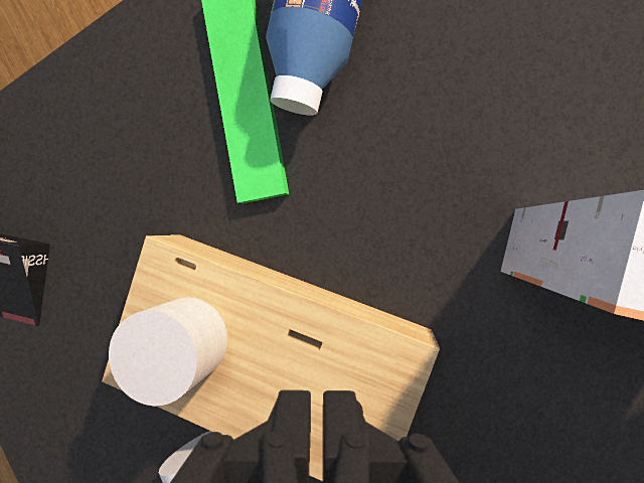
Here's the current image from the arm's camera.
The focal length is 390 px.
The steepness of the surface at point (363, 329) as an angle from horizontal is 0 deg.
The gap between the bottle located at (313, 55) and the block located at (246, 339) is 10.4 centimeters.
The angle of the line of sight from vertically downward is 10 deg.
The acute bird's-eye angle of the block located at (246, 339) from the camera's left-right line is 19 deg.
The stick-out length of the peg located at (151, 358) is 3.9 centimeters.
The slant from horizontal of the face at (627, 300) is 0 deg.
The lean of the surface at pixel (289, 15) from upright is 74 deg.
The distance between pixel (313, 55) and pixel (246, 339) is 17.0 centimeters.
